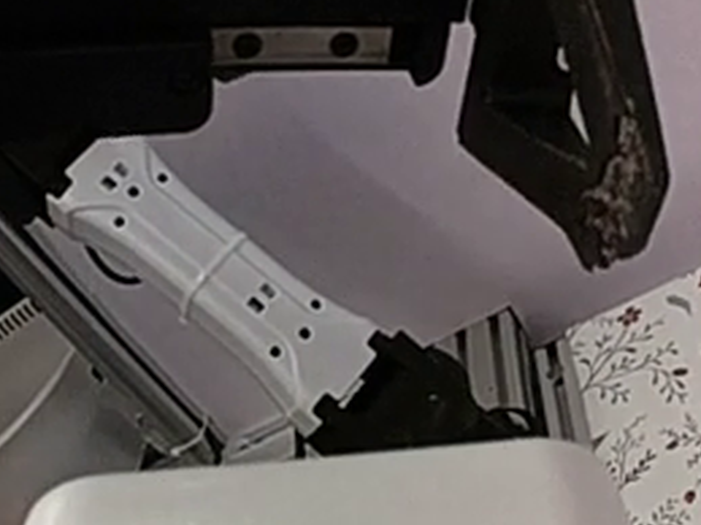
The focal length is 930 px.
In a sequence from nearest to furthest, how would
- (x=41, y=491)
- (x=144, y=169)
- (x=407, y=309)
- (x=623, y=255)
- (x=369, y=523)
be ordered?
(x=369, y=523), (x=623, y=255), (x=144, y=169), (x=407, y=309), (x=41, y=491)

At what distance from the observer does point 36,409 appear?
0.787 meters

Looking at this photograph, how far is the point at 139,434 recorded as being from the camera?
0.864 metres

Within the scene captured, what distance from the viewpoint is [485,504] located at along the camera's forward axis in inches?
2.91

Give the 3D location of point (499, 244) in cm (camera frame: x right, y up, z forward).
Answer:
(11.5, 1.4, 71.0)

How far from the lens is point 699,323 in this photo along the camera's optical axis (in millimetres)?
594

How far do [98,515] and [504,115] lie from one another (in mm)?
112

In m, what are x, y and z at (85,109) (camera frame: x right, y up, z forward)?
(-0.050, 0.030, 0.170)

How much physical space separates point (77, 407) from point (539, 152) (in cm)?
74.2

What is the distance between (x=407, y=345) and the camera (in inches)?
19.41

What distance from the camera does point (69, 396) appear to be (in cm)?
80.8

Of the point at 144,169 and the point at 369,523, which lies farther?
the point at 144,169

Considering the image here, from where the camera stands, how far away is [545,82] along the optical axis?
0.555 feet

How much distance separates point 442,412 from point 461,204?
242 millimetres

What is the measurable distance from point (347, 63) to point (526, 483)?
0.127m

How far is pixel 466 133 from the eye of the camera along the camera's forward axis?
0.180 metres

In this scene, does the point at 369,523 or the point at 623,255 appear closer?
the point at 369,523

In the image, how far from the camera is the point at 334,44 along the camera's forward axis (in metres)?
0.183

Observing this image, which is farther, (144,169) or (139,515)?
(144,169)

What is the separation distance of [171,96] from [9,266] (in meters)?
0.584

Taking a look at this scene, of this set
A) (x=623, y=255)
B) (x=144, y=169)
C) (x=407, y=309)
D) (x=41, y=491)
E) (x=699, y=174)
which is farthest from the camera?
(x=41, y=491)

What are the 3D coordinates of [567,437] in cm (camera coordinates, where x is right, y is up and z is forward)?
(14.4, -11.4, 59.5)

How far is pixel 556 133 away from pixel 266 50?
0.203ft
